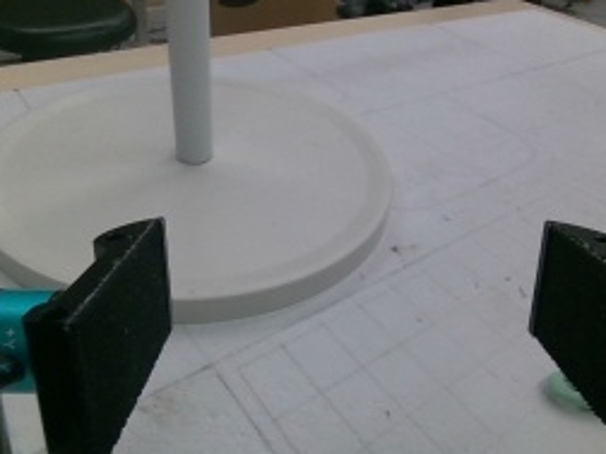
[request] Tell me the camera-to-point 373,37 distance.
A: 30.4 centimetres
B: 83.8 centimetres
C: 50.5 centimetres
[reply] C
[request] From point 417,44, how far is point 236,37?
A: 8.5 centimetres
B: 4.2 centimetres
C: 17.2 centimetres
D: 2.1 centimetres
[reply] C
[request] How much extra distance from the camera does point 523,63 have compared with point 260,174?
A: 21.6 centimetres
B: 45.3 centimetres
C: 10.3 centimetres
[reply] A
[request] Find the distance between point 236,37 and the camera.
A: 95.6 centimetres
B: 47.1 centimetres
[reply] B
